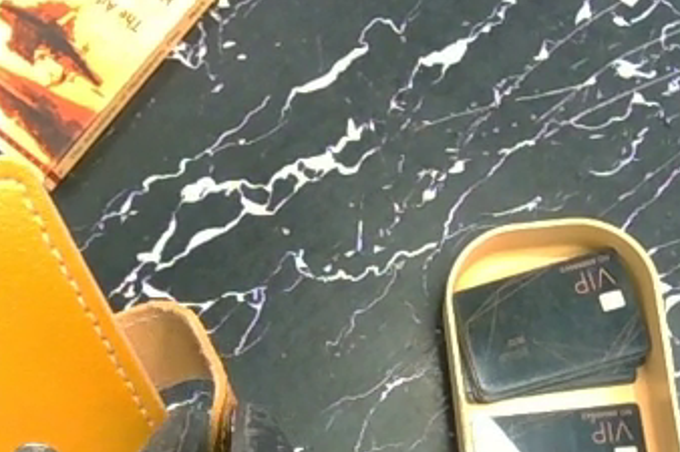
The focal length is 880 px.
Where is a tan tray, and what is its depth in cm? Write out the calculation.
Pixel: (518, 248)
Opposite edges: (454, 404), (672, 374)
Apparent size = √((672 - 454)² + (404 - 374)²) = 220 px
Real size ≈ 10.5 cm
Depth = focal length · real size / apparent size = 880 · 10.5 / 220 = 42.0 cm
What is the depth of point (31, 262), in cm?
13.7
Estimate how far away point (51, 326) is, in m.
0.142
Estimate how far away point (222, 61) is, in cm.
51.9
